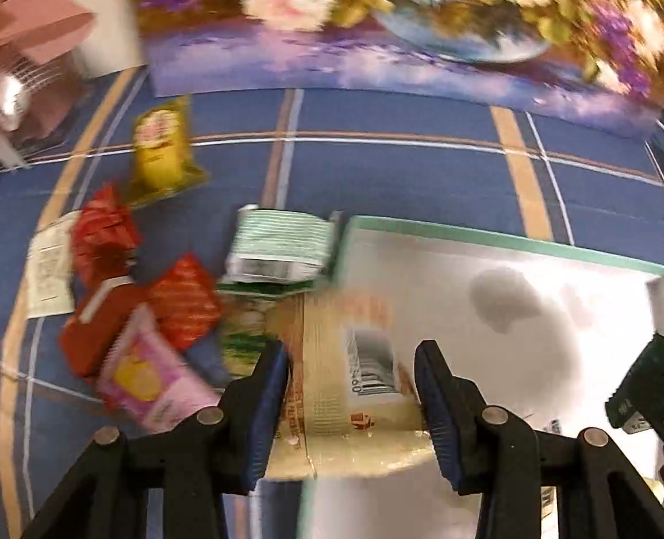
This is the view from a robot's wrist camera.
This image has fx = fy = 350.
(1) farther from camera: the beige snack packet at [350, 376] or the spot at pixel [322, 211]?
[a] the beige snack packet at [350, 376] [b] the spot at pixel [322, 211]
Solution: b
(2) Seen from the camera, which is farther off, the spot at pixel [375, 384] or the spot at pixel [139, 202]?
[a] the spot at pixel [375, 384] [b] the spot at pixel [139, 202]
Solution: b
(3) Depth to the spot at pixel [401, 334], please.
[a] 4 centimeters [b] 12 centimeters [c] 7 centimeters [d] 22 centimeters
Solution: d
